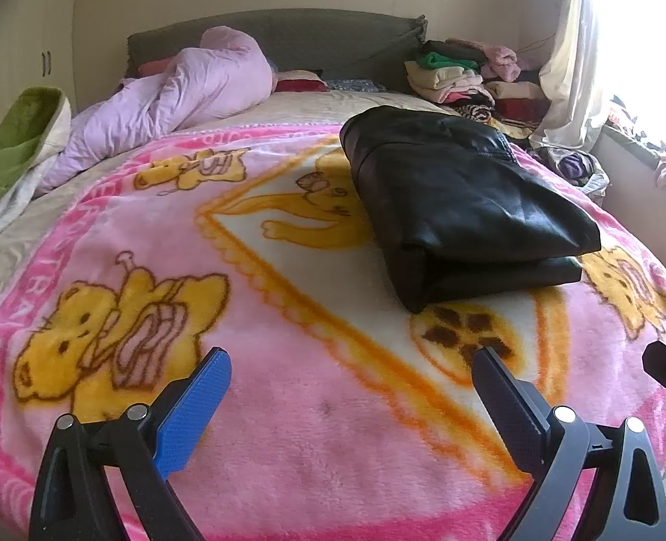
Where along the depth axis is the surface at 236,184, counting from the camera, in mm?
404

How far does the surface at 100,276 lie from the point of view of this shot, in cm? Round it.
24

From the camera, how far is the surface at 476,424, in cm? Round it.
15

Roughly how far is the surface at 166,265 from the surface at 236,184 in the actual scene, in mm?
190

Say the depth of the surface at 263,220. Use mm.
323

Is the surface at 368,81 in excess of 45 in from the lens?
yes

